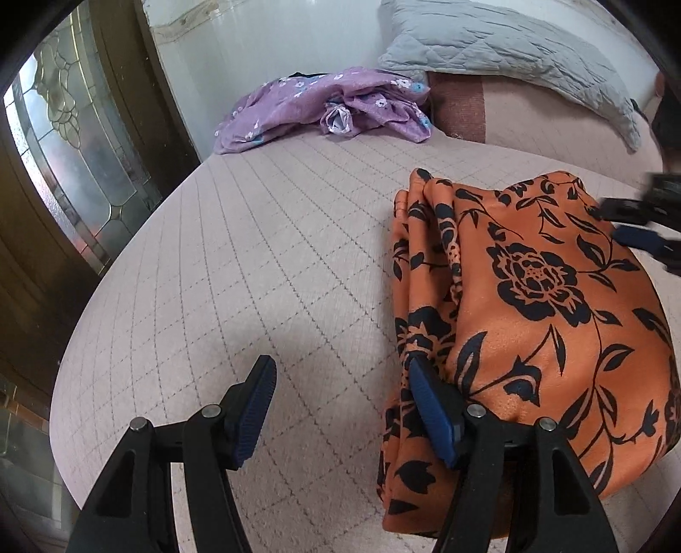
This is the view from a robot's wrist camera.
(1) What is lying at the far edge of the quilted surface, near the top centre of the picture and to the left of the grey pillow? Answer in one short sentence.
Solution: It is a crumpled purple cloth with a floral pattern.
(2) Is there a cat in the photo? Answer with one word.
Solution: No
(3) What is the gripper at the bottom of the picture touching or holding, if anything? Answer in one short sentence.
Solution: One of its fingers is touching a folded orange cloth with a black floral pattern.
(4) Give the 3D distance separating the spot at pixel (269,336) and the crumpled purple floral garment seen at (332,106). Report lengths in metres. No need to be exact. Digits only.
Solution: 0.40
